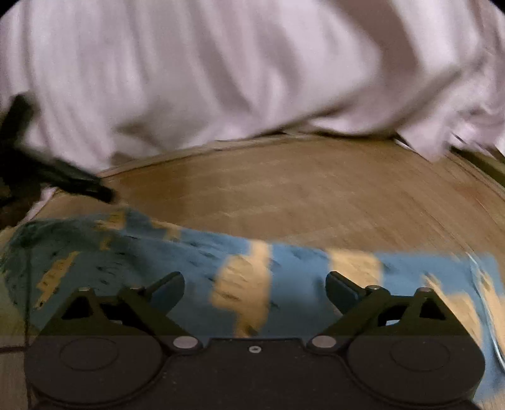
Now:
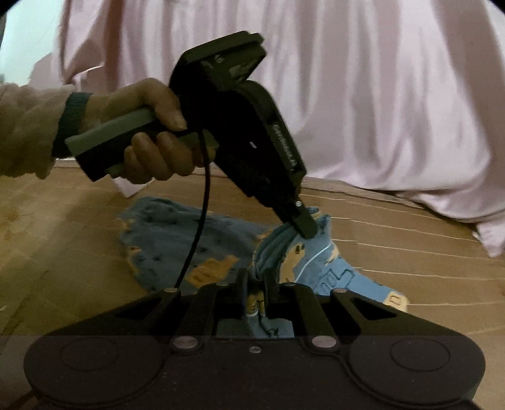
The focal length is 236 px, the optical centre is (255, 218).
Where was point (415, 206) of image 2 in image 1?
[312, 137]
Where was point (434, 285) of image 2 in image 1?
[343, 208]
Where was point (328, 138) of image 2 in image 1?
[184, 102]
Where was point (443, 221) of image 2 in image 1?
[355, 143]
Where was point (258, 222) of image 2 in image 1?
[113, 206]
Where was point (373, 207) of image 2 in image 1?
[253, 153]
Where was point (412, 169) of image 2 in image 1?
[289, 97]
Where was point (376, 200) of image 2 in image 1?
[259, 146]
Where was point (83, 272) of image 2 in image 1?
out of view
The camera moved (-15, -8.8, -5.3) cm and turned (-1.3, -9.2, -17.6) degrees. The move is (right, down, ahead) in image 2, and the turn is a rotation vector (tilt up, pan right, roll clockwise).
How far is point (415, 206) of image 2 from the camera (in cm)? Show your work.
Same point in image 1: (312, 137)
Lens distortion: too large to triangulate
Estimated depth: about 46.5 cm
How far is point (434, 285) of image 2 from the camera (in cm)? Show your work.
Same point in image 1: (343, 208)
Lens distortion: too large to triangulate
Estimated depth: about 28.8 cm
